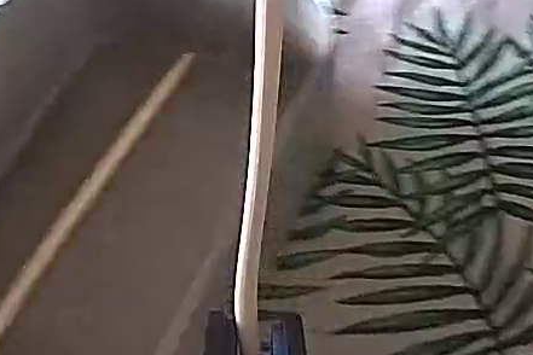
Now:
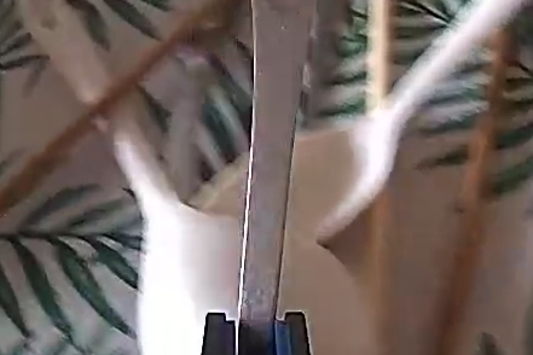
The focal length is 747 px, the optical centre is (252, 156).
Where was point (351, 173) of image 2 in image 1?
out of view
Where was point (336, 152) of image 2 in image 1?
out of view
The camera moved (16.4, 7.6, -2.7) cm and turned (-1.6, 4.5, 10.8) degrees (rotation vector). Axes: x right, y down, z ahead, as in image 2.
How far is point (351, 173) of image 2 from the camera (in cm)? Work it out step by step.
Same point in image 1: out of view, so can't triangulate
Estimated depth ~ 20.2 cm
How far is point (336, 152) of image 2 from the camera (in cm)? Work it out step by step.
Same point in image 1: out of view, so can't triangulate
Estimated depth ~ 20.5 cm
